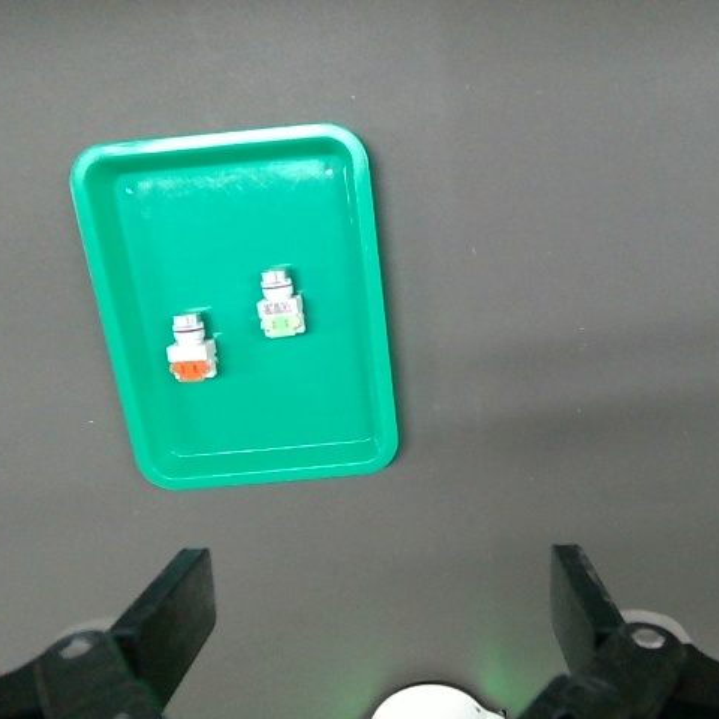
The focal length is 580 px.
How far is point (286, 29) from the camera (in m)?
0.50
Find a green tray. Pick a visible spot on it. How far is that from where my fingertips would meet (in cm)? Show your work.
Where the fingertips would meet: at (384, 585), depth: about 16.4 cm
Green tray: at (184, 217), depth: about 53.8 cm
Ahead = object depth - fingertip depth = 53.8 - 16.4 = 37.4 cm
Right of the fingertips: about -20.9 cm
Down from the fingertips: about -20.0 cm
Straight-line distance = sqrt(ahead^2 + right^2 + down^2) = sqrt(37.4^2 + (-20.9)^2 + (-20.0)^2) = 47.3 cm
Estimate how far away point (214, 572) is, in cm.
64.4
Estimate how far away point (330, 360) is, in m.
0.58
